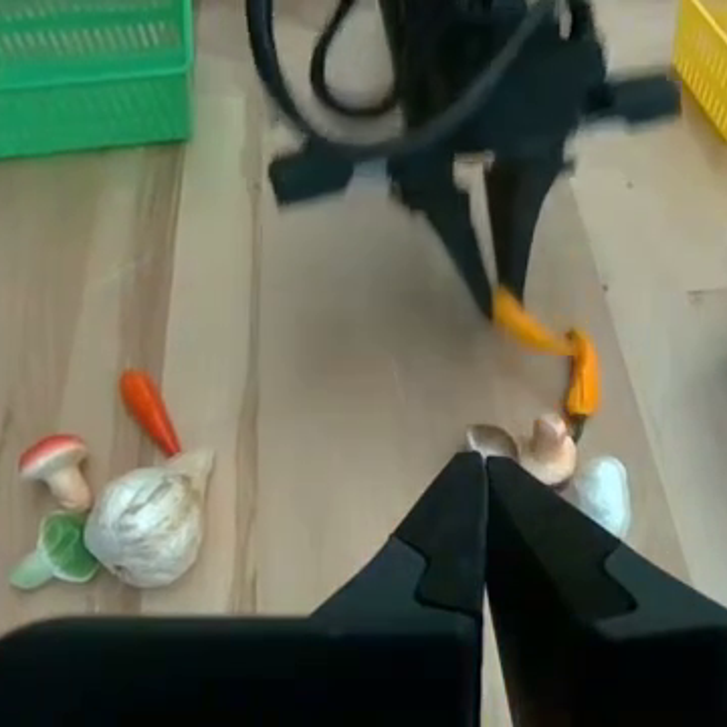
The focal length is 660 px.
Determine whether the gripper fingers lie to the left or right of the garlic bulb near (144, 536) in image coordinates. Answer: right
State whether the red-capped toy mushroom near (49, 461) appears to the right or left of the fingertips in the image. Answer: left
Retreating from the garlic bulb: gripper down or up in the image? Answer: up
